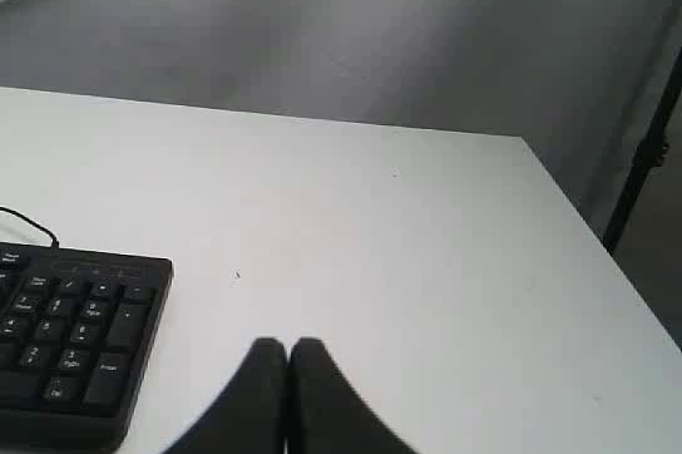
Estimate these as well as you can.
- left or right of the gripper, the keyboard at 14,345?
- Left.
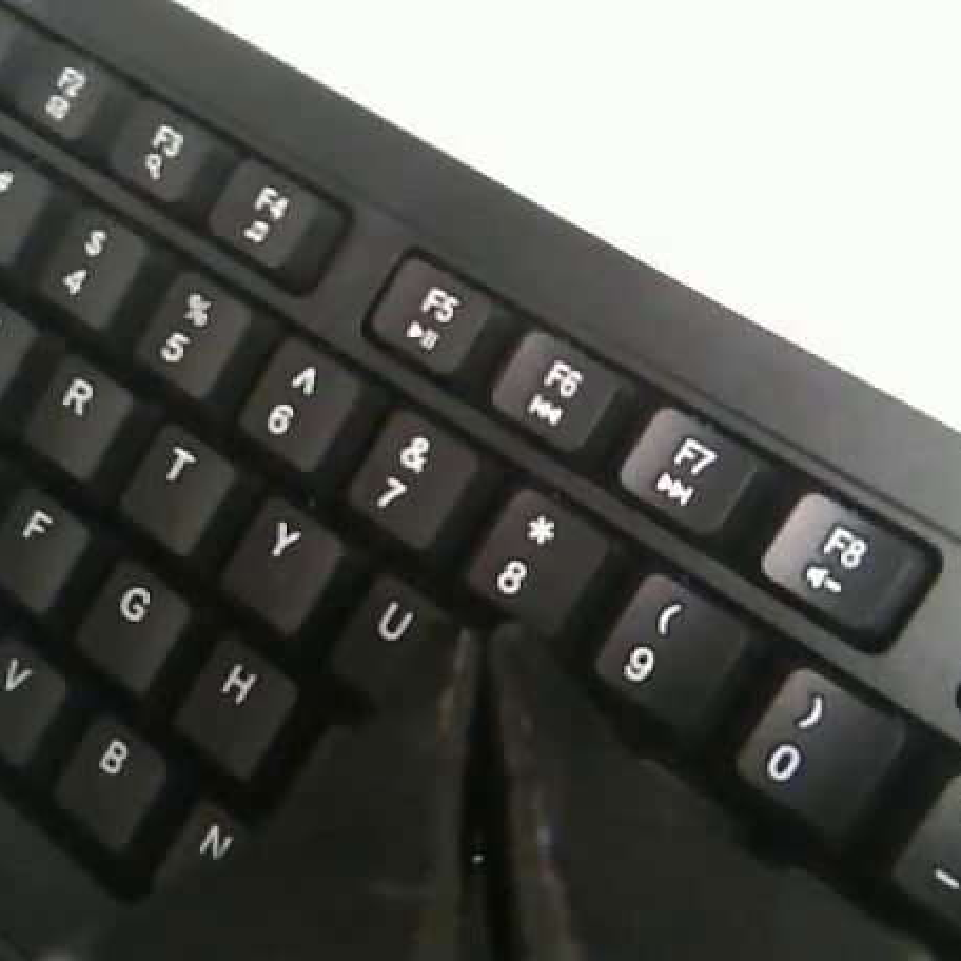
- left or right of the gripper, the keyboard at 205,399?
- Left.
